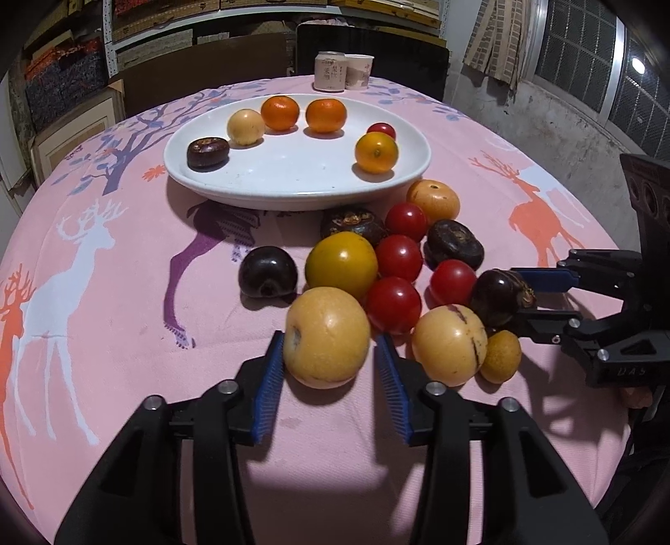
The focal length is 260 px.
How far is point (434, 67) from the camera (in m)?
1.106
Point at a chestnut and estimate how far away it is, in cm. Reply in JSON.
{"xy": [207, 152], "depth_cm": 18.8}
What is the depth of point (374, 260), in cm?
12.8
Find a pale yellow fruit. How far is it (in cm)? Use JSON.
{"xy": [327, 337], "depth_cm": 9.4}
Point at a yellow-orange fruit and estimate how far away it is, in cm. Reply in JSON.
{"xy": [376, 151], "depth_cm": 18.9}
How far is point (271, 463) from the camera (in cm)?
8.9
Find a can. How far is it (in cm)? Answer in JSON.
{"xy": [329, 71], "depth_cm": 38.8}
